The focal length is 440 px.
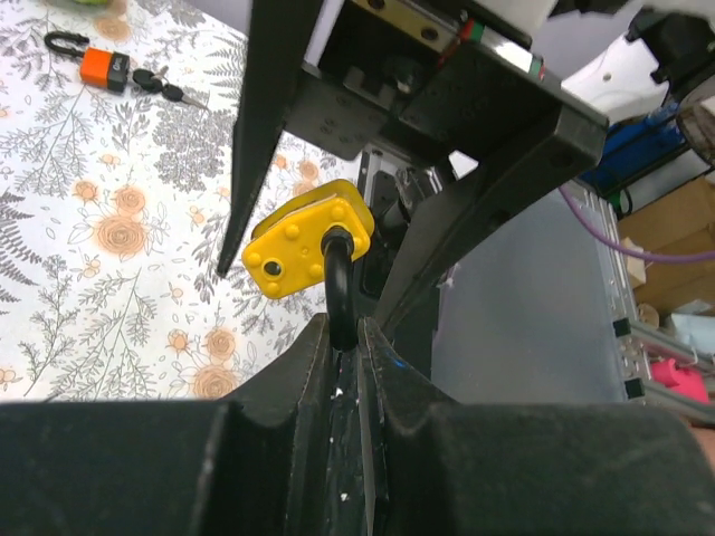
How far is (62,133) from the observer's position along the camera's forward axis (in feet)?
1.417

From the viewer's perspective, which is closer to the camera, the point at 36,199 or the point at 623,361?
the point at 36,199

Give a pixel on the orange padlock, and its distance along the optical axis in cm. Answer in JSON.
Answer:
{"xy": [103, 67], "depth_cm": 46.2}

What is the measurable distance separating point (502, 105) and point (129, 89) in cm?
47.7

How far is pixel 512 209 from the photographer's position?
16.8 centimetres

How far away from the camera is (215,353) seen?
1.352 feet

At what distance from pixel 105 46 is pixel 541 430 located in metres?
0.615

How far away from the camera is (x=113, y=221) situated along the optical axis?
0.419m

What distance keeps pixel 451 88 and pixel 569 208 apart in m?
0.796

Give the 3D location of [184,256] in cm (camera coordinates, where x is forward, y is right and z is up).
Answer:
(43.8, -16.4, 1.6)

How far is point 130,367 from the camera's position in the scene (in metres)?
0.373

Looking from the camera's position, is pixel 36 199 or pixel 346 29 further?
pixel 36 199

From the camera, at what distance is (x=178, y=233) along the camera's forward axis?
445mm

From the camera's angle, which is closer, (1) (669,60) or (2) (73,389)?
(2) (73,389)

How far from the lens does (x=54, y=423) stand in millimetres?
33

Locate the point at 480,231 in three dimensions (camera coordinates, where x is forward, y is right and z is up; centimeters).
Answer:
(17.6, 5.3, 1.6)

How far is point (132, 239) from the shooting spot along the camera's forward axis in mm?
420

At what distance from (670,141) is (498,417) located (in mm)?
2608
